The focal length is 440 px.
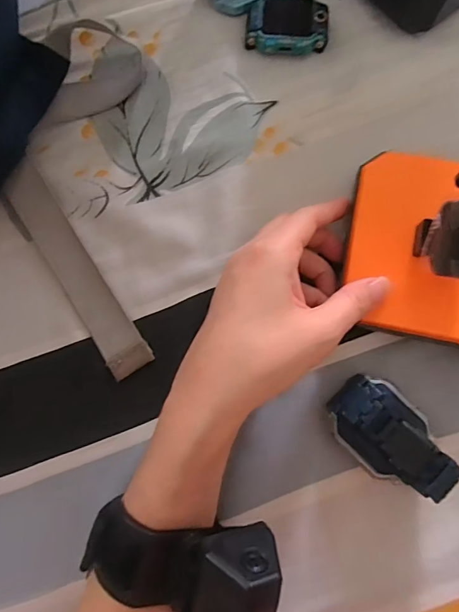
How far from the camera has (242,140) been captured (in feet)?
0.902

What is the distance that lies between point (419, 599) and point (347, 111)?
28.1cm

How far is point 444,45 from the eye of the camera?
27.4cm

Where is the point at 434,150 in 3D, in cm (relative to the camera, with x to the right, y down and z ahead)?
(12.9, -9.8, 26.9)

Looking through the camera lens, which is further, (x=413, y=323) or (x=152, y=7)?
(x=152, y=7)

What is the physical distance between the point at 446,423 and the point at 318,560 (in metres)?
0.104

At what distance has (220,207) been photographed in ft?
0.882

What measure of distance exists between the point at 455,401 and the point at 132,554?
7.37 inches

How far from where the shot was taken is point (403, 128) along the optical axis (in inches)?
10.57

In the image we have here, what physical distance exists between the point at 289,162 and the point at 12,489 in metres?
0.263

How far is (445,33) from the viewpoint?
27.7 cm

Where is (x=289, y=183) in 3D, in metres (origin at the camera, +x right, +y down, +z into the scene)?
(0.038, -0.078, 0.272)

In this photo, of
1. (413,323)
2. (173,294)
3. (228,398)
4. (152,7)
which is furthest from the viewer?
(152,7)

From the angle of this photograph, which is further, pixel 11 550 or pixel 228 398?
pixel 11 550

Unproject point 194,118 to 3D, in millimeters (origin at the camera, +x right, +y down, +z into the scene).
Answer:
(-23, -124, 280)

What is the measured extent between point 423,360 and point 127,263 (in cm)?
18.5

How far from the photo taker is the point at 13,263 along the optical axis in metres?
0.270

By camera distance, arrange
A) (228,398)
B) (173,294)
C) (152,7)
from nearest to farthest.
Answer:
(228,398)
(173,294)
(152,7)

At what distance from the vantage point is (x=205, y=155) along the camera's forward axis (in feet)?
0.903

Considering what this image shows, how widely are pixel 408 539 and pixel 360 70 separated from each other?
0.282 m

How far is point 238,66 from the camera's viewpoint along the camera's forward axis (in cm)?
28.3

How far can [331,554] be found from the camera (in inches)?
9.76

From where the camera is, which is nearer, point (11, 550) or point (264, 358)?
point (264, 358)
